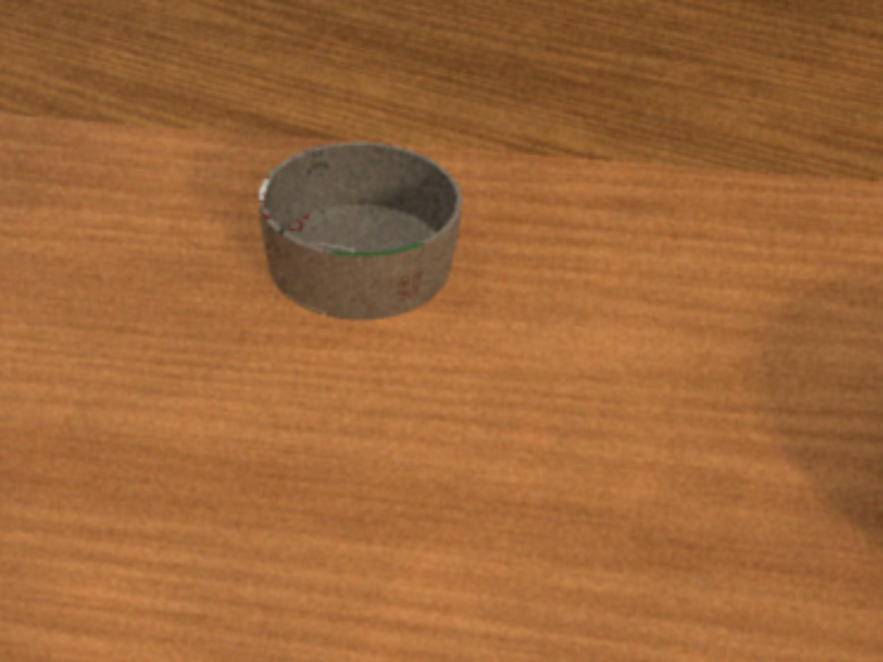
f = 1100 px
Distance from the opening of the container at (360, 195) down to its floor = 0.020 m
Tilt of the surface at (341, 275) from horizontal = 87 deg
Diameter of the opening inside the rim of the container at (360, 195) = 0.052 m
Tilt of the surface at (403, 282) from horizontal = 86 deg
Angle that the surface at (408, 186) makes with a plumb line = 4 deg
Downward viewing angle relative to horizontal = 41 deg
